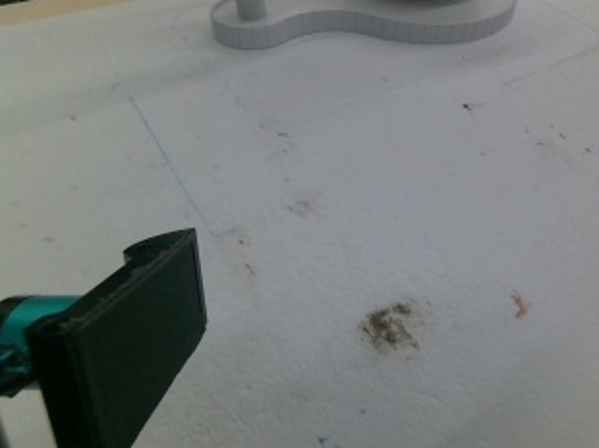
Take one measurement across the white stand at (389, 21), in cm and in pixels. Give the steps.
True span ≈ 22.6 cm
Edges: (213, 21), (509, 21)
Span in pixels = 509 − 213 = 296 px
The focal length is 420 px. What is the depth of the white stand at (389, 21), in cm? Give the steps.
Depth = focal length × true span ÷ span in pixels = 420 × 22.6 ÷ 296 = 32.1 cm
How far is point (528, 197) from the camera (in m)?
0.210
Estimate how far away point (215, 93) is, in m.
0.257
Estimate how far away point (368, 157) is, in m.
0.223
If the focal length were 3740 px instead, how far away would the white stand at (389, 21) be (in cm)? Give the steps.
Depth = focal length × true span ÷ span in pixels = 3740 × 22.6 ÷ 296 = 285.6 cm
